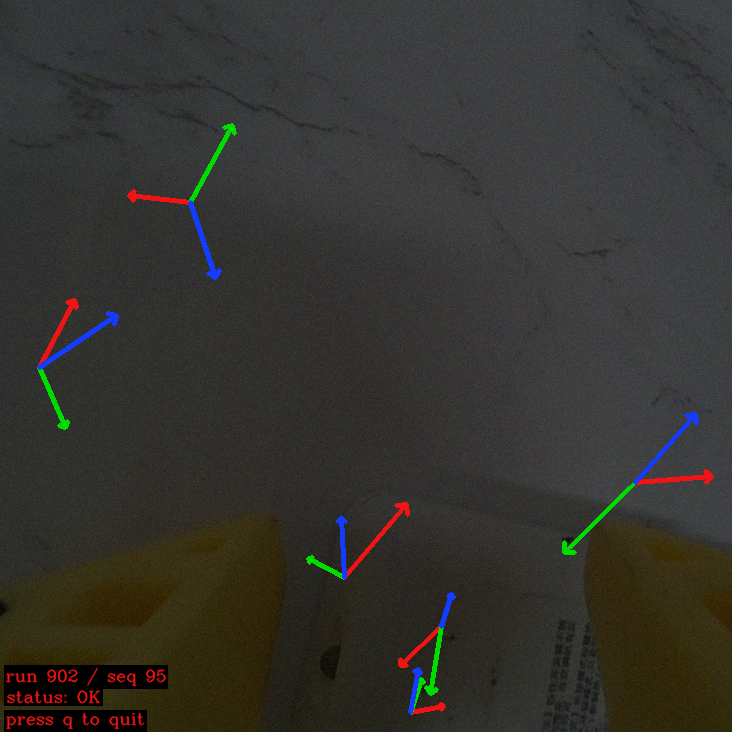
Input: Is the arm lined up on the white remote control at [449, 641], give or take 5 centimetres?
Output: yes
